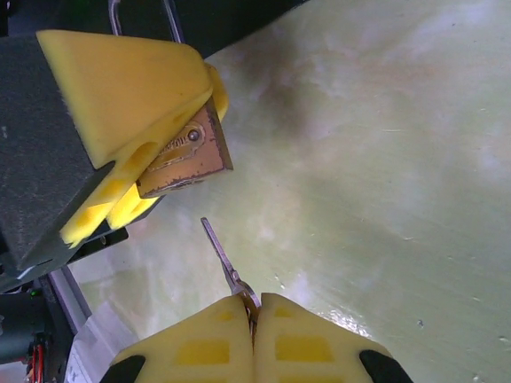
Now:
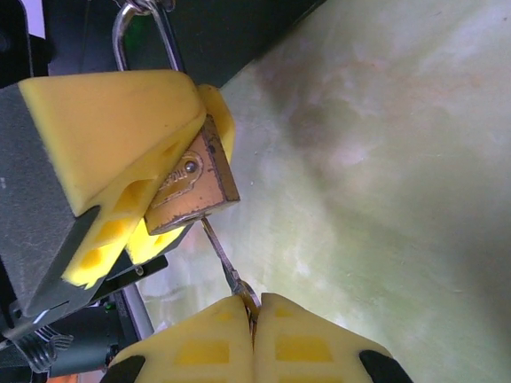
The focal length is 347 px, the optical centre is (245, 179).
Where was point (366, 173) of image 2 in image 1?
[332, 146]
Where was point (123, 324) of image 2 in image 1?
[52, 311]
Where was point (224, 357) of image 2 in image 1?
on the gripper
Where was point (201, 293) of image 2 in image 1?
[153, 271]
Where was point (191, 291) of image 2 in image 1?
[140, 270]
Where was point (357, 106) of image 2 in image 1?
[327, 89]
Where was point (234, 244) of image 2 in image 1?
[193, 216]
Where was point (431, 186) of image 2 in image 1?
[389, 156]
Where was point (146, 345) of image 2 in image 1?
on the gripper
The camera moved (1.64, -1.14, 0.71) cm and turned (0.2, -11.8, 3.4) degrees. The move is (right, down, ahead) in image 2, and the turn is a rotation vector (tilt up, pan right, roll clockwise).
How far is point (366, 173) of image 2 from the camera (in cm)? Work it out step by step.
Match in image 1: (332, 146)
Lens distortion: small
Corrected for the turn = (332, 146) rotated by (-0.2, 11.8, -3.4) degrees = (411, 137)
Shift in x = 411 - 366 = 45 px
Pixels from centre = 411 - 245 = 166 px
Depth = (focal length · move right - pixels from centre · move ahead) / shift = (347 · 1.64 - 166 · 0.71) / 45 = (569.08 - 117.86) / 45 = 451.22 / 45 = 10.0 cm
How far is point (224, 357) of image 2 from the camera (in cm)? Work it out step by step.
Match in image 1: it moves with the camera, so can't triangulate
Depth by eye ≈ 6.4 cm
